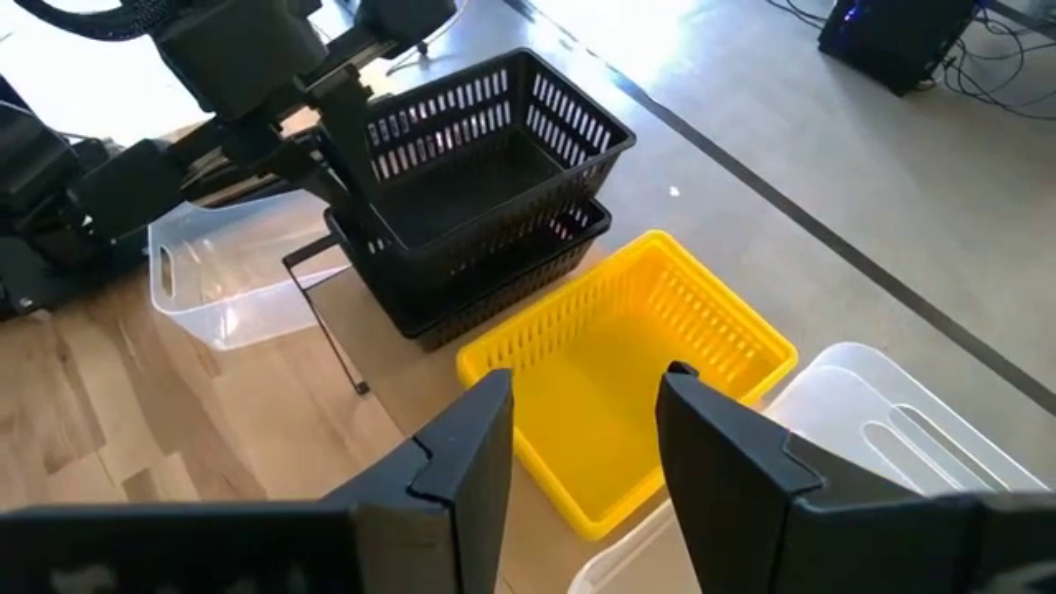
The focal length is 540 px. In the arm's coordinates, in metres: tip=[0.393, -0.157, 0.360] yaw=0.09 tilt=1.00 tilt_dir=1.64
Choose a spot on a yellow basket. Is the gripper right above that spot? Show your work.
Yellow basket: pixel (619, 372)
Going straight down, the gripper lands at: (539, 578)
Gap right in the image ≈ 0.051 m
Gap up in the image ≈ 0.121 m
Image right, in the arm's axes = (cos(yaw), sin(yaw)) = (cos(0.09), sin(0.09)) = (0.996, 0.090)
Image up, in the arm's axes = (-sin(yaw), cos(yaw)) = (-0.090, 0.996)
Move = gap right × image right + gap up × image up = 0.051 × (0.996, 0.090) + 0.121 × (-0.090, 0.996) = (0.040, 0.125) m
New position = tip + move = (0.393, -0.157) + (0.040, 0.125) = (0.433, -0.032) m
Length of the move = √(0.040² + 0.125²) = 0.131 m
Lined up (within 0.02 m)? 0.131 ≥ 0.02, so no
